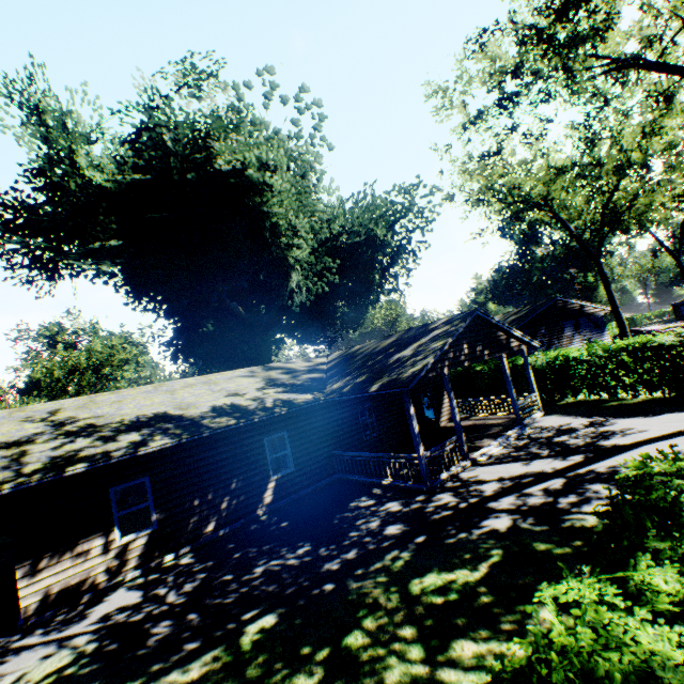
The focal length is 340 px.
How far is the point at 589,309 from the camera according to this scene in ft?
100

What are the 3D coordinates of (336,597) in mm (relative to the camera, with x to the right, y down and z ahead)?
(-120, 5224, 6980)

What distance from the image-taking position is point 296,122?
2383 centimetres

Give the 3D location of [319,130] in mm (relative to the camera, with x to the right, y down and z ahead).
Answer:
(-1623, -14909, 24156)

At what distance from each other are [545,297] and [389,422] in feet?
239

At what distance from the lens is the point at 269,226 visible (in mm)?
19641

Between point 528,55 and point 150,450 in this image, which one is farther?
point 528,55

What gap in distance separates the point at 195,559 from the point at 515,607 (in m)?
8.83

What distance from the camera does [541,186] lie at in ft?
90.5

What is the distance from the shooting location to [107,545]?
9664 mm

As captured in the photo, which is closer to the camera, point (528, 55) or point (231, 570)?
point (231, 570)

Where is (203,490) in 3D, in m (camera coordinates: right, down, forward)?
(-4.66, 4.98, 11.52)

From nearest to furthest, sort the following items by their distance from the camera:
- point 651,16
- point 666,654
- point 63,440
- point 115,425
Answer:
1. point 666,654
2. point 63,440
3. point 115,425
4. point 651,16

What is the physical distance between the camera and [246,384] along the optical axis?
52.0 ft

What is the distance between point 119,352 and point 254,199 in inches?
1761

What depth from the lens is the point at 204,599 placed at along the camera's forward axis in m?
8.02

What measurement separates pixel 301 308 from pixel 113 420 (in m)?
17.5

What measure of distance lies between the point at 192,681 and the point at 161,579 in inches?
181

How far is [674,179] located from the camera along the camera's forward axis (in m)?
24.2

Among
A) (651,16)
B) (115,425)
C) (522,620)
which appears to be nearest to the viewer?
(522,620)

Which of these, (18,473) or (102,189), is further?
(102,189)

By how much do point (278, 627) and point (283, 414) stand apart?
315 inches

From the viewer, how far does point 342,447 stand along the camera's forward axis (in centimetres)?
1549
